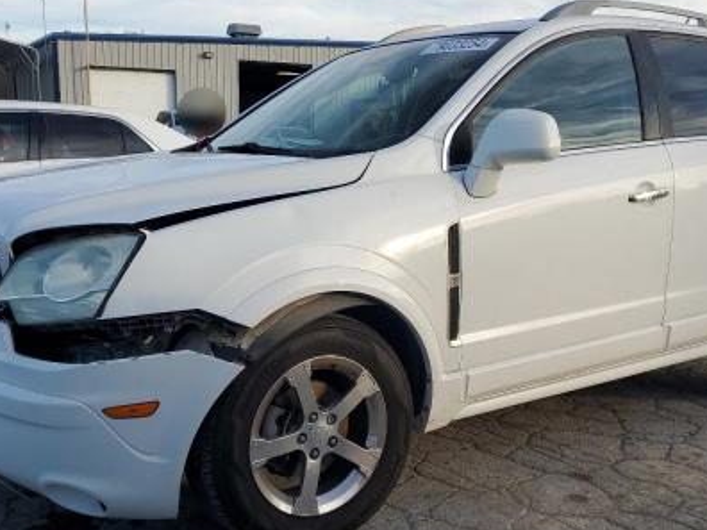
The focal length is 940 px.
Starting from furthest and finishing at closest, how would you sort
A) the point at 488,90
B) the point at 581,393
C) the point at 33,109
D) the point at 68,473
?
the point at 33,109
the point at 581,393
the point at 488,90
the point at 68,473

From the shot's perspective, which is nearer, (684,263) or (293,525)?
(293,525)

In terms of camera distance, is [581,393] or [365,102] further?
[581,393]

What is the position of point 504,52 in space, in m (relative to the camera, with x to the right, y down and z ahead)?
(0.57, -0.81, 3.59)

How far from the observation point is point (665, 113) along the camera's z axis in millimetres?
4024

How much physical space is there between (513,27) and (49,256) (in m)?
2.06

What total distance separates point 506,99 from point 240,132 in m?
1.28

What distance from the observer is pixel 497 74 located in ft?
11.6

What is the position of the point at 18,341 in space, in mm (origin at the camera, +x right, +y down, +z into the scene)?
(-987, 228, 2793)

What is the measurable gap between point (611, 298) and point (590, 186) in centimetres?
47

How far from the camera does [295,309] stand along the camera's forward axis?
291 centimetres

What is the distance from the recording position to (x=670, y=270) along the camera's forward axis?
3927mm

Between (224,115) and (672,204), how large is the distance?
9.36 feet

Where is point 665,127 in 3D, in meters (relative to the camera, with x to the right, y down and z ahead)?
(1.34, -0.59, 4.00)

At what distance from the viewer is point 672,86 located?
13.5 feet

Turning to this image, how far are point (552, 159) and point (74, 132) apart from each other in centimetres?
535

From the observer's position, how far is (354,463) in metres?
3.08

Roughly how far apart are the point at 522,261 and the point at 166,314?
137 cm

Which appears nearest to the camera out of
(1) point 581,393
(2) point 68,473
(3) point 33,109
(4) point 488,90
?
(2) point 68,473

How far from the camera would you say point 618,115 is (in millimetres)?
3890

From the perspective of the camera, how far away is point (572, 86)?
379cm

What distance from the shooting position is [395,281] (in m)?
3.08

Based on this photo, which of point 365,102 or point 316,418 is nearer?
point 316,418
